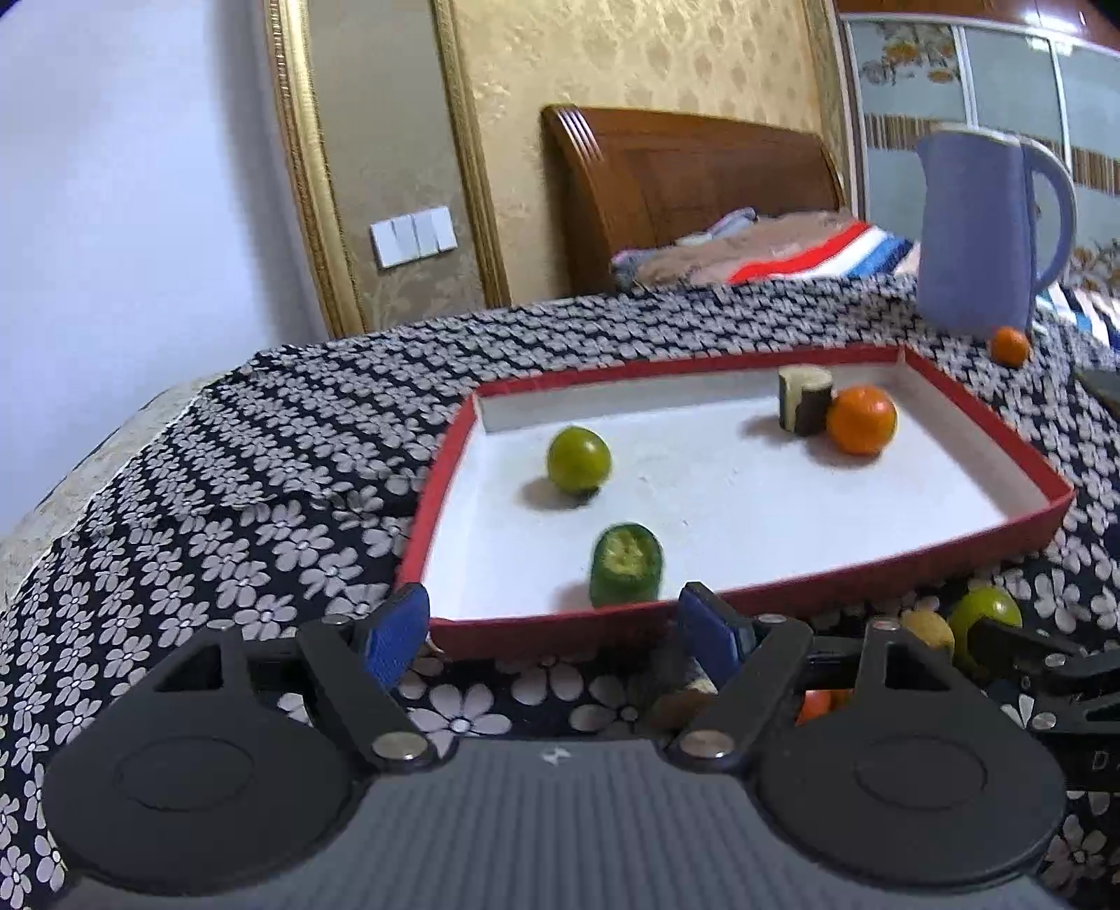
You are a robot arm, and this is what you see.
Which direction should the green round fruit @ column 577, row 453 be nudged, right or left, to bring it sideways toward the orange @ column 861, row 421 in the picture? right
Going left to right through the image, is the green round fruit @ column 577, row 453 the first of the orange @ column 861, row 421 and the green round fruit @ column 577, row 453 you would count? yes
